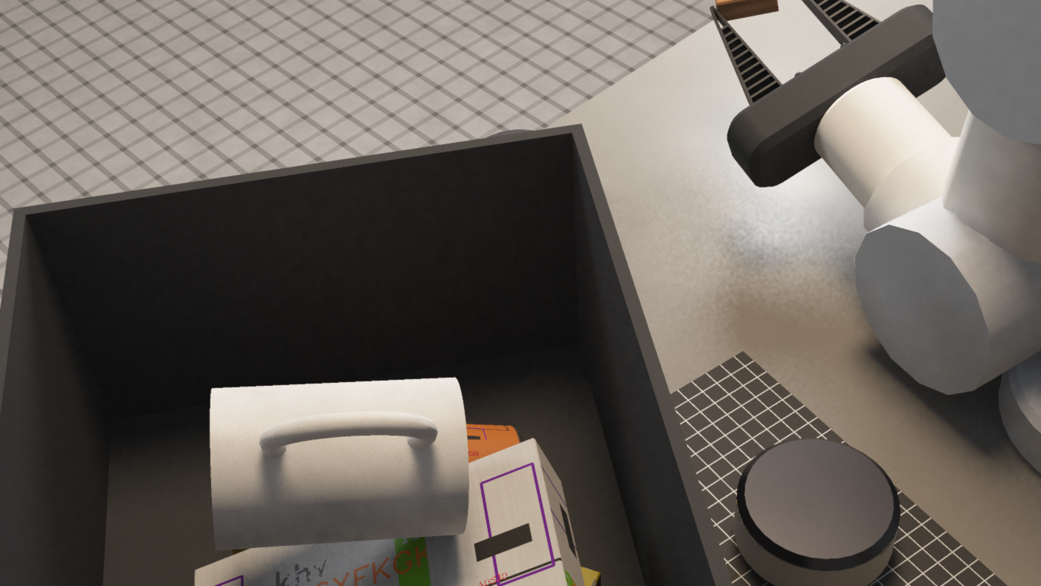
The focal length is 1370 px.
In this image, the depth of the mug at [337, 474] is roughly sixty centimetres.
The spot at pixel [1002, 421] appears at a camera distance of seventy-nine centimetres.
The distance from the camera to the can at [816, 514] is seventy-one centimetres.
